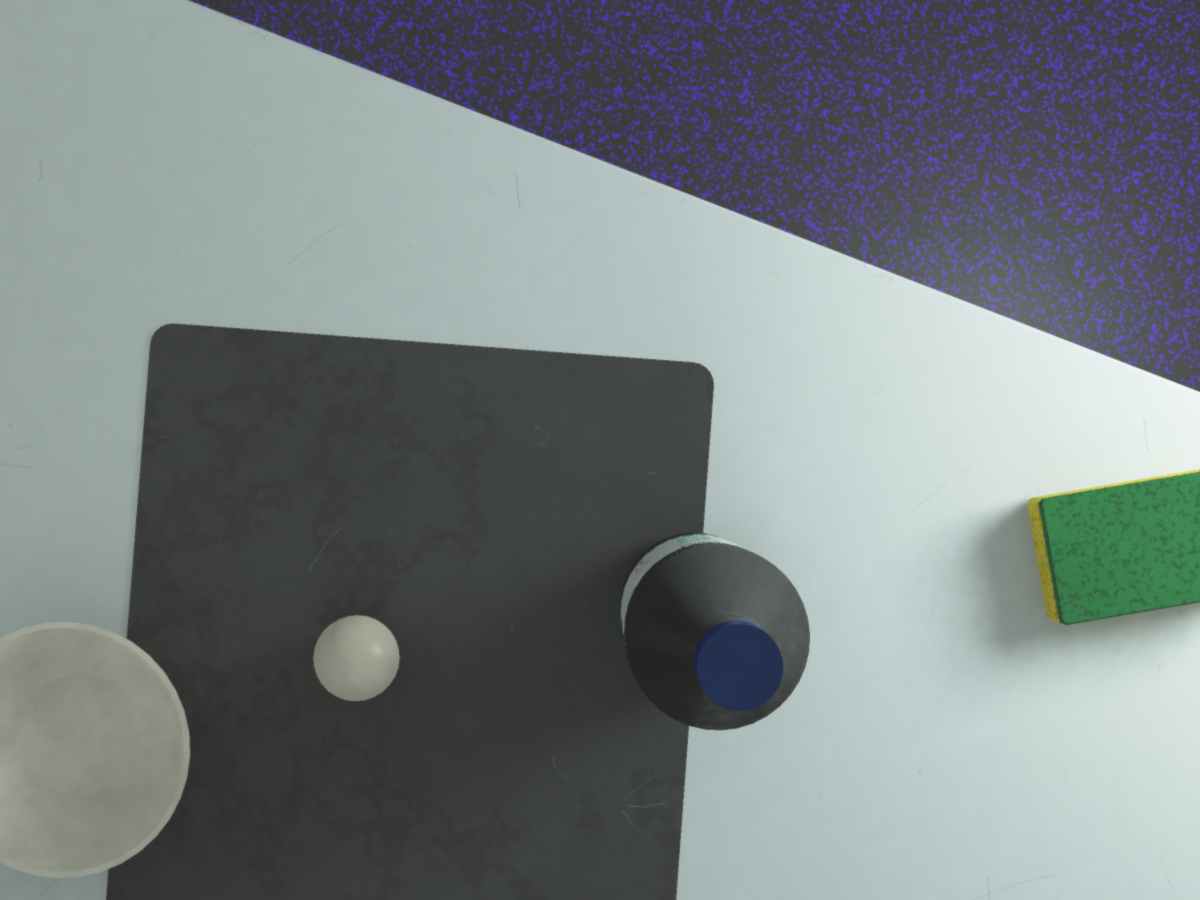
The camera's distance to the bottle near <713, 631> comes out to 0.614 m.
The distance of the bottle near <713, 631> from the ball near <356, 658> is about 0.302 m.
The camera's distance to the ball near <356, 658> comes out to 0.867 m.
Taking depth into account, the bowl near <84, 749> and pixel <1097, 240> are 1.124 m apart.
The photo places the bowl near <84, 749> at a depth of 0.905 m.
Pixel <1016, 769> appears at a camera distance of 0.910 m.
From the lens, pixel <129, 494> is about 0.912 m away.
